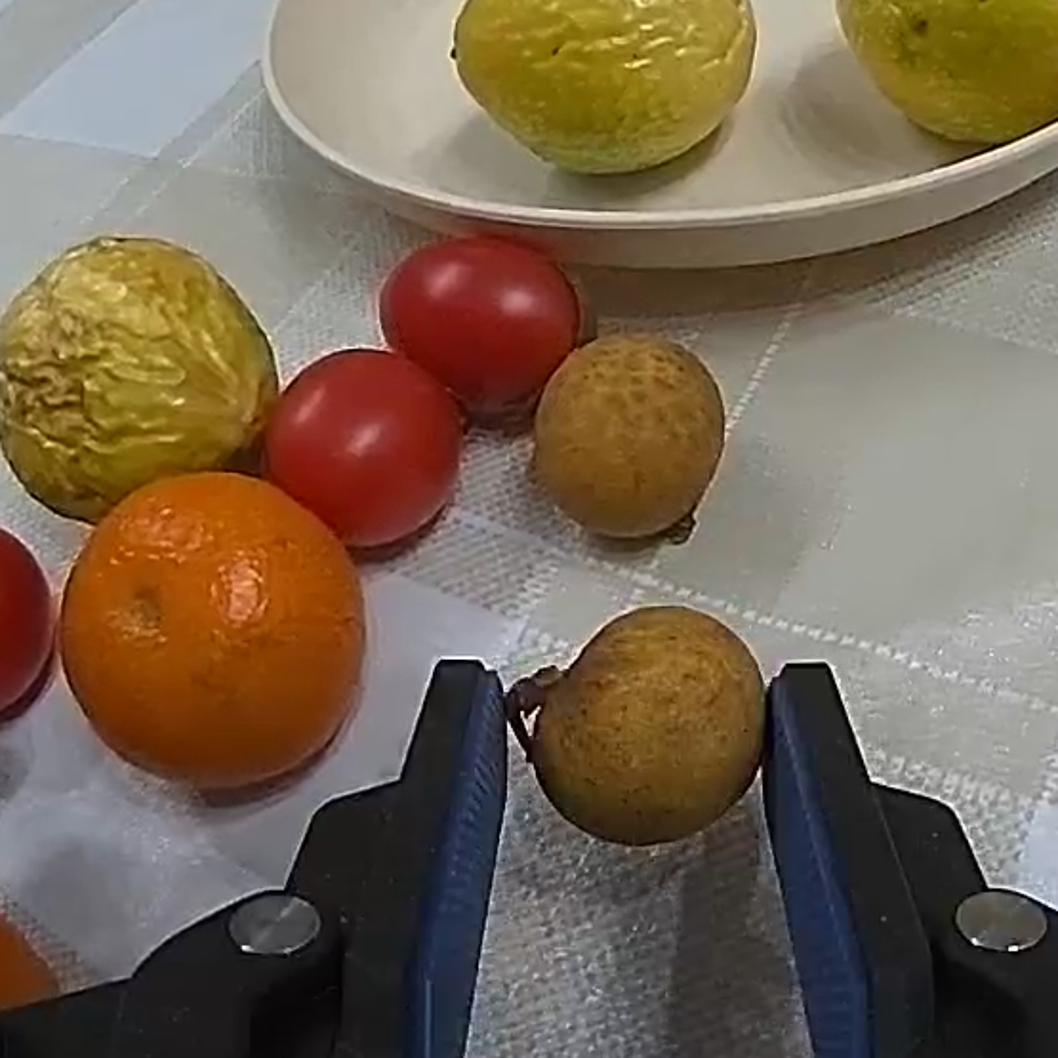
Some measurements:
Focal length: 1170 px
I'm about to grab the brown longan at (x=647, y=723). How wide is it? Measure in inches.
~1.0 inches
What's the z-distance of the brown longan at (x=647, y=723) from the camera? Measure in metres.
~0.115 metres
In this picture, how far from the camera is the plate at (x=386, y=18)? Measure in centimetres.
~26.7 centimetres
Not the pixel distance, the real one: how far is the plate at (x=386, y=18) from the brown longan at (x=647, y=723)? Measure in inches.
~8.1 inches
